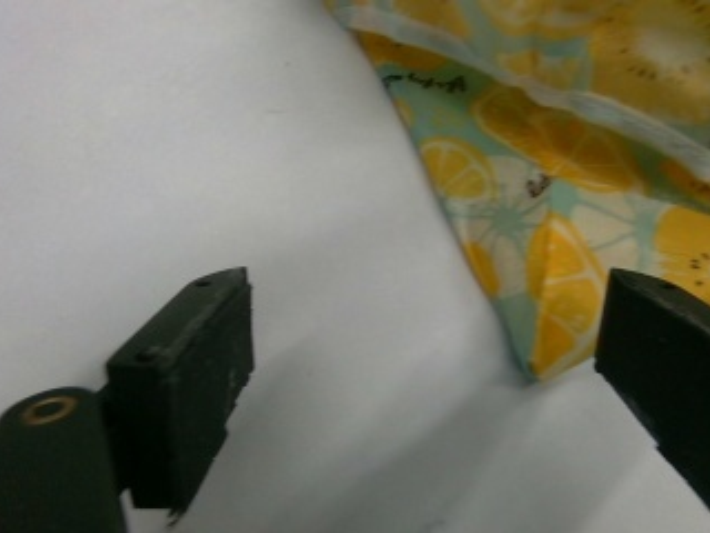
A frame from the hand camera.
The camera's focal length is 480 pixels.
> The surface at (x=422, y=354) — depth?
12.2 centimeters
> Report the depth value at the surface at (x=291, y=189).
14.2 centimeters
> How far are the surface at (x=291, y=189) and the surface at (x=160, y=403) from each other?
8.8 centimeters
> Which is more close to camera, the surface at (x=376, y=254) or the surface at (x=160, y=403)?
The surface at (x=160, y=403)
> More than 8 centimeters between the camera and the surface at (x=316, y=443)? (yes/no)
Yes
